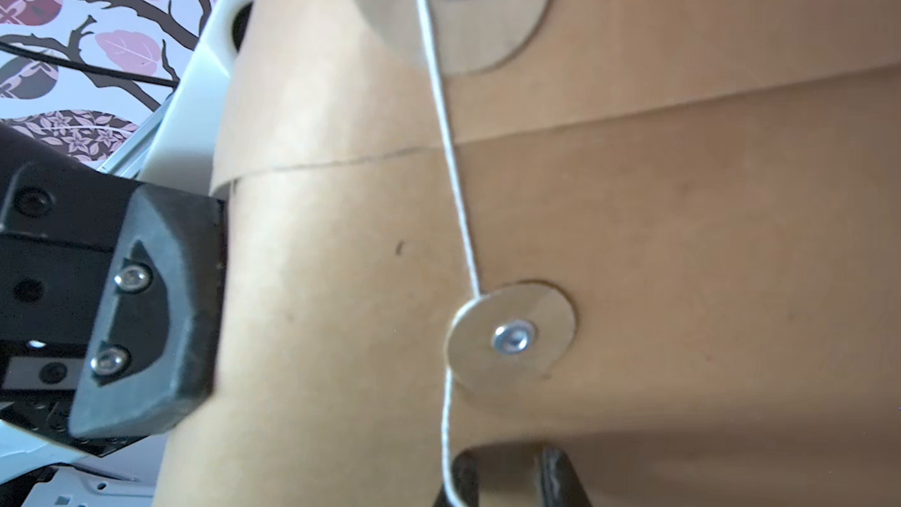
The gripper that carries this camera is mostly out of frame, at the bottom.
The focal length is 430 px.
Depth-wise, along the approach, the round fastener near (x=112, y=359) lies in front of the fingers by 0.024 metres.
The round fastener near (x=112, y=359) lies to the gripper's left.
